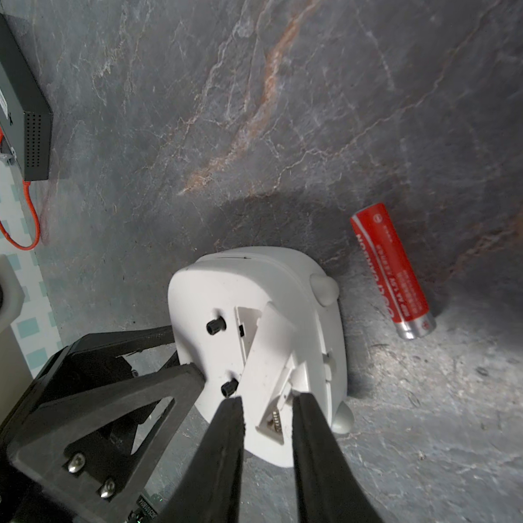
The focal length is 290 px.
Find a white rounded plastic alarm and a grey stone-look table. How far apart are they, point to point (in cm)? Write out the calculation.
White rounded plastic alarm: at (263, 281), depth ≈ 12.1 cm
Grey stone-look table: at (353, 113), depth ≈ 11.5 cm
Gap in the image plane ≈ 7.1 cm
Depth gap = 12.1 - 11.5 = 0.6 cm
Distance = sqrt(gap in the image plane^2 + depth gap^2) = sqrt(7.1^2 + 0.6^2) = 7.1 cm
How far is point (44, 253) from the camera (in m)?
0.490
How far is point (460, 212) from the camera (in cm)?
9.9
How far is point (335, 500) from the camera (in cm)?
5.8
